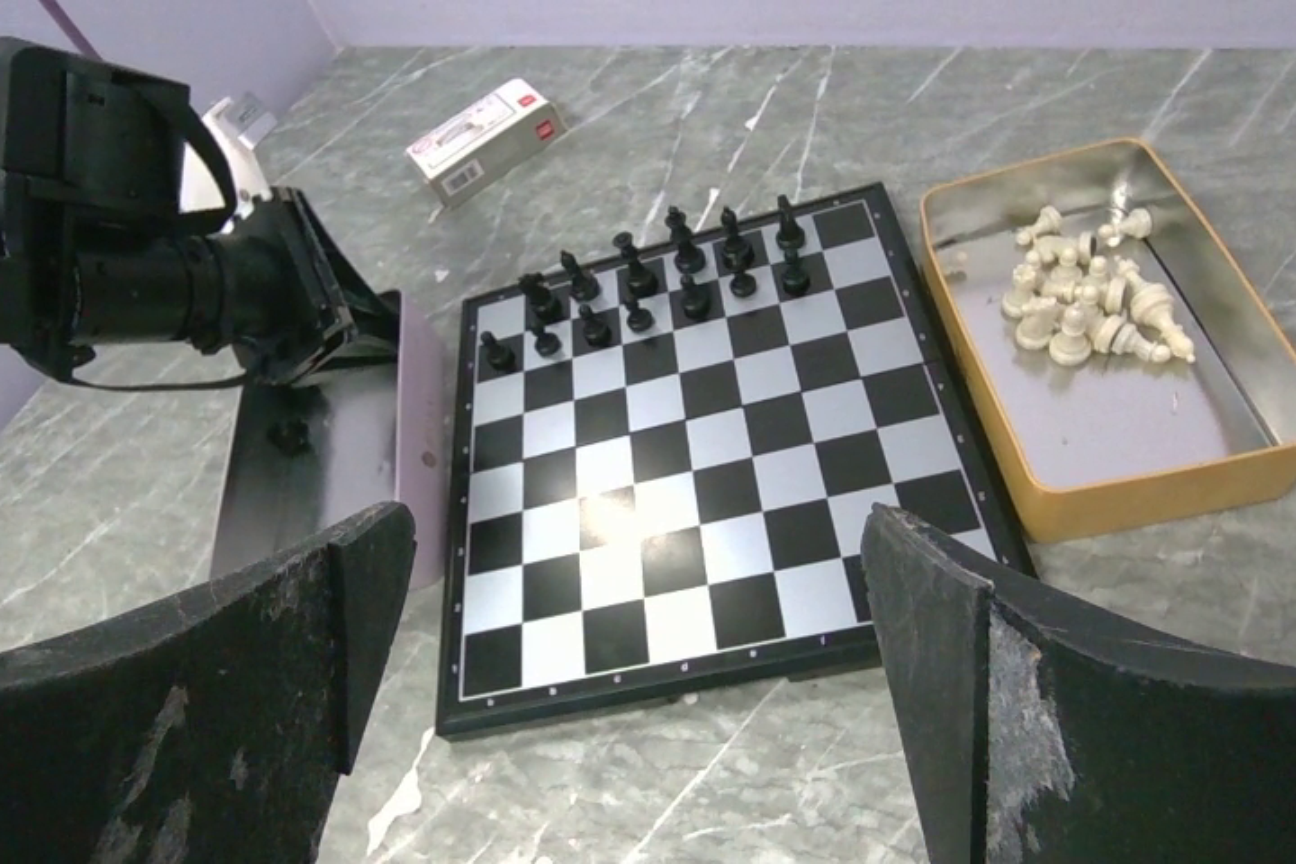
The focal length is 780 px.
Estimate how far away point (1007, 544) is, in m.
0.341
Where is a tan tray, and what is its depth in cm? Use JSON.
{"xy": [1136, 441], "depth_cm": 36.3}
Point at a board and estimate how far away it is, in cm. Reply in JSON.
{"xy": [681, 458], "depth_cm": 41.1}
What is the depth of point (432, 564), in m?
0.425
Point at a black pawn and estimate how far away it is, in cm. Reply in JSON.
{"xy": [501, 355], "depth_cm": 48.0}
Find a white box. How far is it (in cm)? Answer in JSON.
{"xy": [506, 126], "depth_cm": 59.5}
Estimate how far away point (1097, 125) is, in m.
0.476
